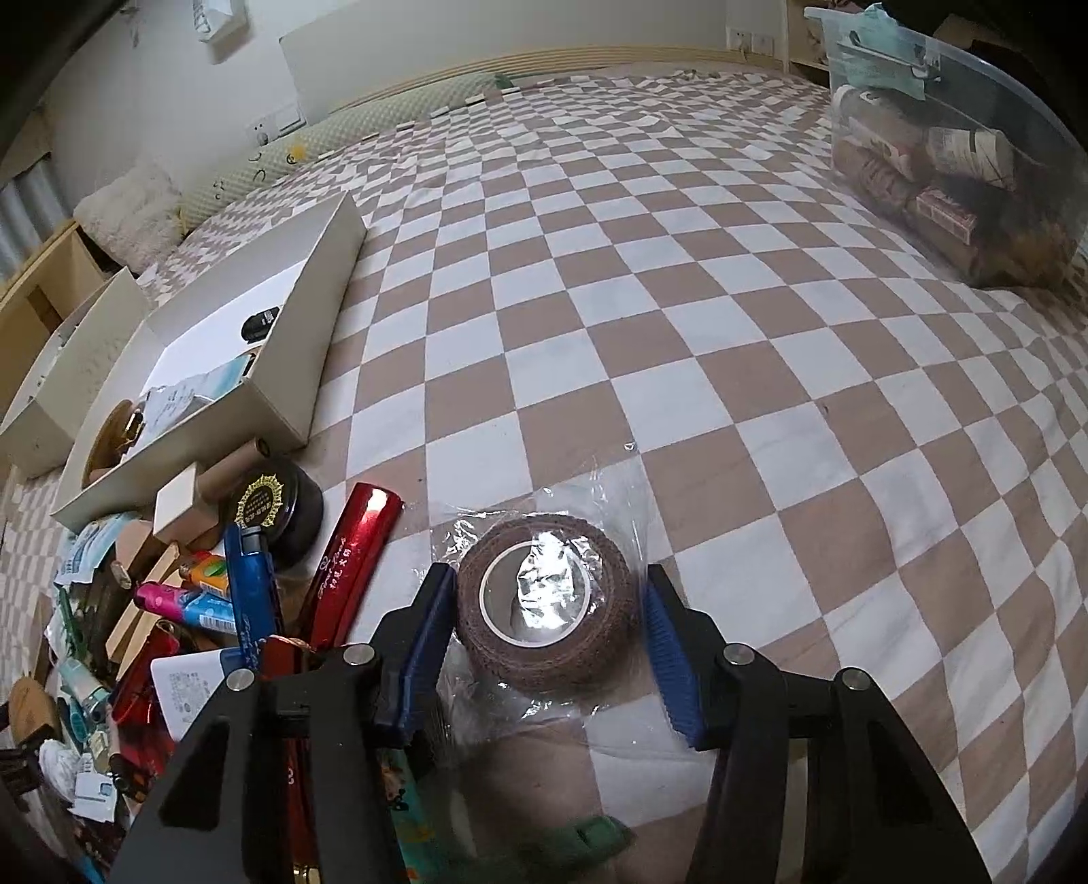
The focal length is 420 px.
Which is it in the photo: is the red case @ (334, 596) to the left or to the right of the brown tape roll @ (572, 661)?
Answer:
left
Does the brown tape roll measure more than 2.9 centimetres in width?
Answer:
yes
